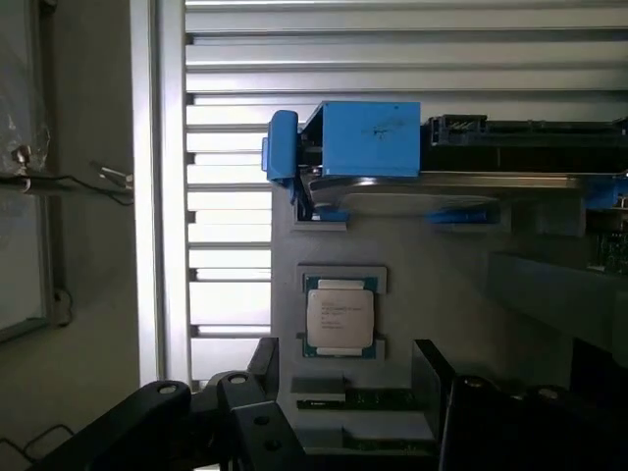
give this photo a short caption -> robot gripper above computer parts
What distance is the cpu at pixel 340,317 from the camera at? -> Approximately 9.6 inches.
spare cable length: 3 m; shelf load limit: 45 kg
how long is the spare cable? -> the spare cable is 3 m long.
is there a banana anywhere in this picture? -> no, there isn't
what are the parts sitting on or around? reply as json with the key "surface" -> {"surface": "grey holders and a ridged metal table"}
